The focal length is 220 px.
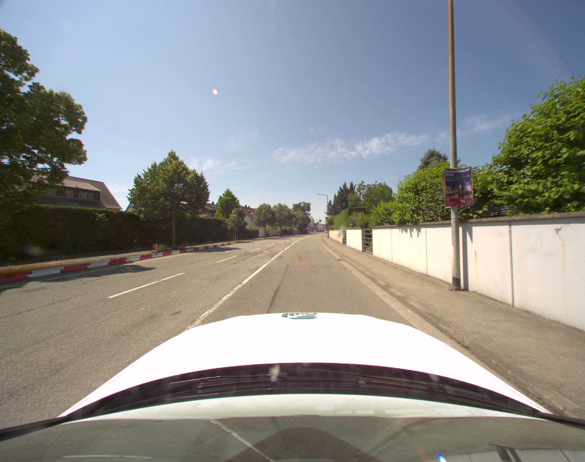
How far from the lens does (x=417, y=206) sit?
7.01 m

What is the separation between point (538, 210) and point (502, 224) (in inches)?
20.4

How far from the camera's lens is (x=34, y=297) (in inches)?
213

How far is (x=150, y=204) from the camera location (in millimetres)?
20662

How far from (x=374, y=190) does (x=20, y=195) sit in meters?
50.0

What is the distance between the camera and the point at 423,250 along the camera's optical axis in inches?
266

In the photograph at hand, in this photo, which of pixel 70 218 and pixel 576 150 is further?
pixel 70 218

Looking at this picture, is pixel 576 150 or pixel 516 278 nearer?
pixel 576 150

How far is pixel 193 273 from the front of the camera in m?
8.25

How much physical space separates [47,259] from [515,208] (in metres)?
23.1

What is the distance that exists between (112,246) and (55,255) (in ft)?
13.1

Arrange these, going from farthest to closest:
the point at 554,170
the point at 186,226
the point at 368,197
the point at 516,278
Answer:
1. the point at 368,197
2. the point at 186,226
3. the point at 516,278
4. the point at 554,170

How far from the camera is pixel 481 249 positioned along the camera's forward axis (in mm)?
4534

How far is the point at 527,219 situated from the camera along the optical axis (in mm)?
3561

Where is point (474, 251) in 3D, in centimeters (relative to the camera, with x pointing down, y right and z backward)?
(47, 383, -471)

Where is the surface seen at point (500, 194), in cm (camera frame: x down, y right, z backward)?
(-64, 371, -399)

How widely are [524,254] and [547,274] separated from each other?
1.39ft

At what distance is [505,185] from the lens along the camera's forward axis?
381 centimetres

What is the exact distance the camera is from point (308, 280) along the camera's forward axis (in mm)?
6951

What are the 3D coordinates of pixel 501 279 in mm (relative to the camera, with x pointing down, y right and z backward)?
(917, 3805, -4072)

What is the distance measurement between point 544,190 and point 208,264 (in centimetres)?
1084

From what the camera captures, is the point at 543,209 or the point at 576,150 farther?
the point at 543,209

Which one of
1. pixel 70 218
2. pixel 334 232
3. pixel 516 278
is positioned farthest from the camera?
pixel 334 232
